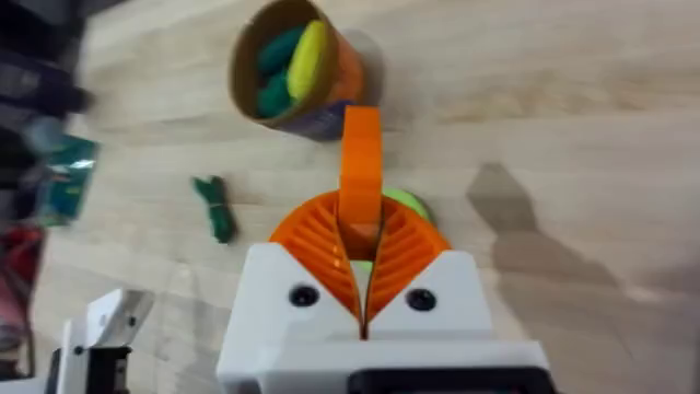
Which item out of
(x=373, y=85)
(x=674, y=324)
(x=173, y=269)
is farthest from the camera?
(x=173, y=269)

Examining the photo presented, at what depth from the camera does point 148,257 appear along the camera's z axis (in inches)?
23.55

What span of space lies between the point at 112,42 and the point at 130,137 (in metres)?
0.25

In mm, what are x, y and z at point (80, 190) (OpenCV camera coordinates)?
(-515, -1, 750)

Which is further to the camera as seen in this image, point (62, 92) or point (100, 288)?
point (62, 92)

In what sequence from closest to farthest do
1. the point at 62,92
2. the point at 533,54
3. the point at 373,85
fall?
the point at 533,54 → the point at 373,85 → the point at 62,92

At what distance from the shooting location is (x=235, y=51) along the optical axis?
427 millimetres

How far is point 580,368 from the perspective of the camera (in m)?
0.30

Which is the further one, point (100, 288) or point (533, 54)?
point (100, 288)

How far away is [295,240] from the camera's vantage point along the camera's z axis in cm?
15.0

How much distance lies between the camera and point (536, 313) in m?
0.32

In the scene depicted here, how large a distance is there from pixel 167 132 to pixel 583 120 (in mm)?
582

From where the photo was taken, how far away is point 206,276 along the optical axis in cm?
52.8

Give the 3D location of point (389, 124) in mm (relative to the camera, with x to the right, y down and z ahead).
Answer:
(37, -71, 423)

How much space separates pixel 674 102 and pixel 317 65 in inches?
11.15

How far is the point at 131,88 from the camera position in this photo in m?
0.73

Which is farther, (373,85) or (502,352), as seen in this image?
(373,85)

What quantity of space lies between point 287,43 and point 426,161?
7.66 inches

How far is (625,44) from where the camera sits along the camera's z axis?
322 mm

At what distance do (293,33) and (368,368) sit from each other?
39.8 centimetres

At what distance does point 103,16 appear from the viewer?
84.8 cm

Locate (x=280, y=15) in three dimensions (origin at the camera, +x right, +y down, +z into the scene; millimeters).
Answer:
(-78, -184, 420)

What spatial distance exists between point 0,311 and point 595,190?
1039mm
